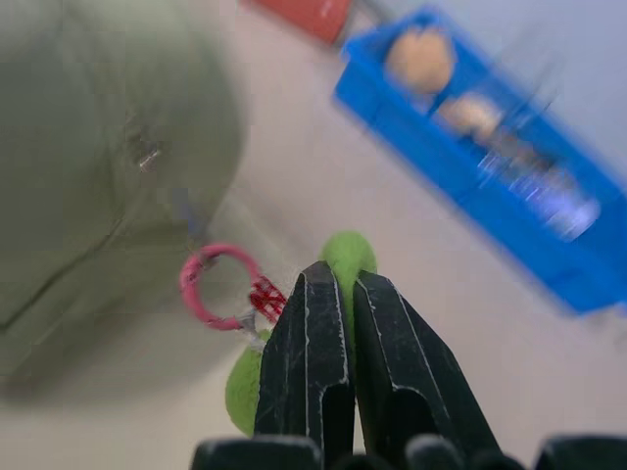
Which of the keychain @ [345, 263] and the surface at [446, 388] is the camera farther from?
the keychain @ [345, 263]

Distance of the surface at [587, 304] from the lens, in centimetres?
approximately 38.5 cm

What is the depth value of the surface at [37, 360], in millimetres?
approximately 175 mm

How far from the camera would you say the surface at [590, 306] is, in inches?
approximately 15.1 in

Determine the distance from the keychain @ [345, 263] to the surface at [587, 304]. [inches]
approximately 15.8 in

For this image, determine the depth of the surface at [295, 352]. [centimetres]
approximately 6.4 cm

